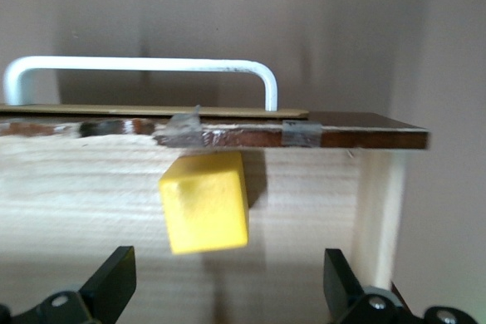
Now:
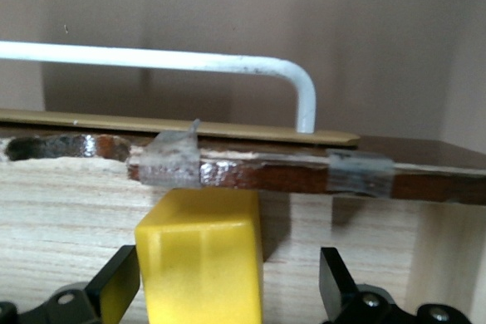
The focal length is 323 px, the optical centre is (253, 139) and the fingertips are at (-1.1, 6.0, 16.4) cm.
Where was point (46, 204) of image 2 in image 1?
[83, 175]
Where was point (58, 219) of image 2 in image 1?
[92, 186]
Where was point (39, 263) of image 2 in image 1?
[79, 221]
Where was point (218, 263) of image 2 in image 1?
[216, 201]
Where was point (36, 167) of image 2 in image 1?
[80, 145]
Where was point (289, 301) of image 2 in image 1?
[269, 235]
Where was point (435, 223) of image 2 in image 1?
[368, 171]
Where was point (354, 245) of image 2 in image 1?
[314, 192]
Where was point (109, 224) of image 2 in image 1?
[132, 187]
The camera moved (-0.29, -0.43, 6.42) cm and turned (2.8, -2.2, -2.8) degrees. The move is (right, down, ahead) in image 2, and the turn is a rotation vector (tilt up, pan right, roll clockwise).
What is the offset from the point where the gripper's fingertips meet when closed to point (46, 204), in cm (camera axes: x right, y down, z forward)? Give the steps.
In image 1: (83, 175)
Lens distortion: small
With the camera's turn undone = (83, 175) rotated by (-2.8, 2.2, 2.8) degrees = (96, 182)
Parallax in x = 96 − 46 = 50 px
Pixels from centre = 96 − 253 = -157 px
Depth = (focal length × move right − pixels from centre × move ahead) ÷ parallax = (323 × (-0.29) − (-157) × 6.42) ÷ 50 = (-93.67 − (-1007.94)) ÷ 50 = 914.27 ÷ 50 = 18.3 cm
Right of the camera ≈ -11.9 cm
Down from the camera ≈ 3.8 cm
From the fingertips = (right, down, depth) − fingertips = (-11.9, 3.8, 18.3) − (-1.1, 6.0, 16.4) = (-10.8, -2.2, 1.9) cm
Would the fingertips close on that exact spot? no
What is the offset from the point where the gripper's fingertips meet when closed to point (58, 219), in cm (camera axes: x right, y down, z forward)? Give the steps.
In image 1: (92, 186)
Lens distortion: small
With the camera's turn undone = (92, 186) rotated by (-2.8, 2.2, 2.8) degrees = (104, 194)
Parallax in x = 104 − 58 = 46 px
Pixels from centre = 104 − 253 = -149 px
Depth = (focal length × move right − pixels from centre × move ahead) ÷ parallax = (323 × (-0.29) − (-149) × 6.42) ÷ 46 = (-93.67 − (-956.58)) ÷ 46 = 862.91 ÷ 46 = 18.8 cm
Right of the camera ≈ -11.5 cm
Down from the camera ≈ 4.8 cm
From the fingertips = (right, down, depth) − fingertips = (-11.5, 4.8, 18.8) − (-1.1, 6.0, 16.4) = (-10.4, -1.2, 2.4) cm
Would the fingertips close on that exact spot? no
